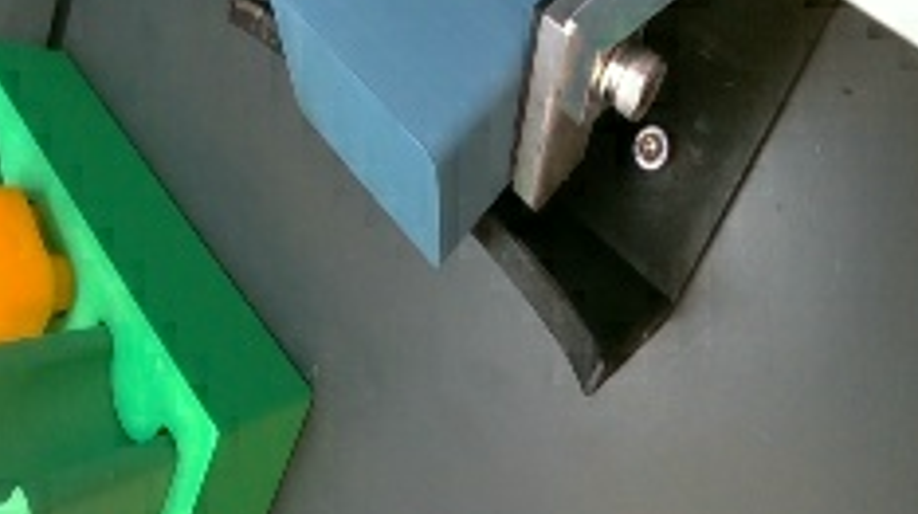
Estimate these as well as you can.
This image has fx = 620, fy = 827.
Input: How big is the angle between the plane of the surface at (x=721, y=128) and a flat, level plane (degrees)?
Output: 2
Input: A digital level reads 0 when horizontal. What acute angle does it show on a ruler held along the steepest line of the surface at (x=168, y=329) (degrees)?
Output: 88
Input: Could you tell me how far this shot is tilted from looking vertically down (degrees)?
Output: 29
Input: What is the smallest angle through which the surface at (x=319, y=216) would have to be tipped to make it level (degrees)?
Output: 0
